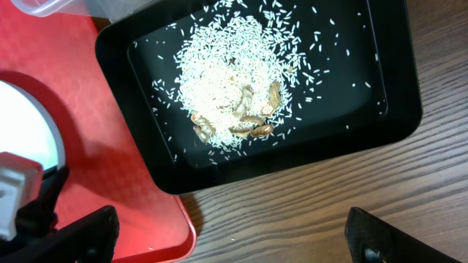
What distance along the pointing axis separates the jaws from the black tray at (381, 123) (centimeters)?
~15.3 cm

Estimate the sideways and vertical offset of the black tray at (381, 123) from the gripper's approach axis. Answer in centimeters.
15.3 cm right; 2.3 cm down

